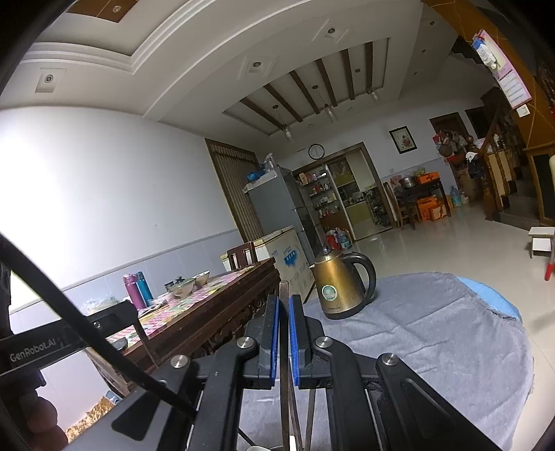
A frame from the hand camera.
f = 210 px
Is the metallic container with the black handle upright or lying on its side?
Standing upright

Camera-wise, the grey cloth at (x=434, y=347) or the surface at (x=251, y=357), which is closer?
the surface at (x=251, y=357)

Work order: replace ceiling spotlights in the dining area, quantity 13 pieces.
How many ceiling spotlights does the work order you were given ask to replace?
13 pieces

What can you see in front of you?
I can see a gold and black kettle on a covered table, a wooden sideboard, a fridge, chairs, a wall clock and a framed picture.

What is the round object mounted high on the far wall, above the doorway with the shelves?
Clock

Can you tell how much farther the camera is from the surface at (x=265, y=93) than from the brass electric kettle at (x=342, y=288)?
~1.88 m

